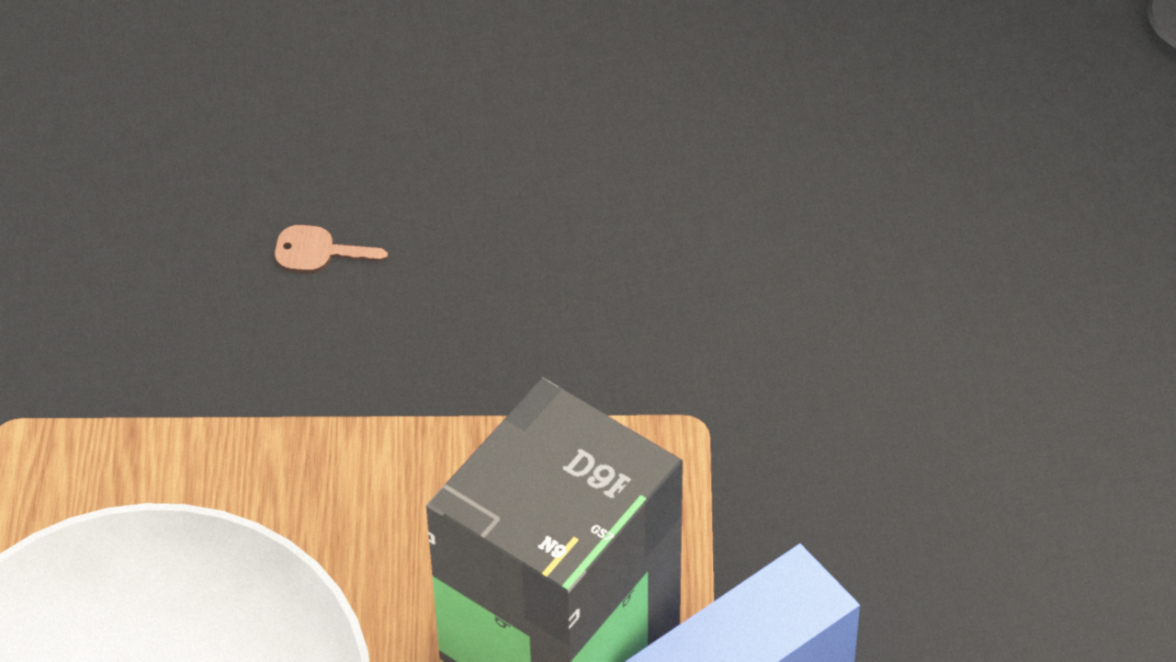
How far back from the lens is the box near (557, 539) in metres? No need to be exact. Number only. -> 1.2
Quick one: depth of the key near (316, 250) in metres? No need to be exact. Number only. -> 1.5
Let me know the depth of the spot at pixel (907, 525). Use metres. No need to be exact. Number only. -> 1.4
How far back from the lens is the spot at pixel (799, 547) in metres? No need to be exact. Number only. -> 1.3
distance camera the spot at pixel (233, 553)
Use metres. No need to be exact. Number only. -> 1.4
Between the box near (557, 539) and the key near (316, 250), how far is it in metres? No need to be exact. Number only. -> 0.3
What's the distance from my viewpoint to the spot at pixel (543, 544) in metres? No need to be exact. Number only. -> 1.2
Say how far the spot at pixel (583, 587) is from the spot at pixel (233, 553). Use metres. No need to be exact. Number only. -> 0.2
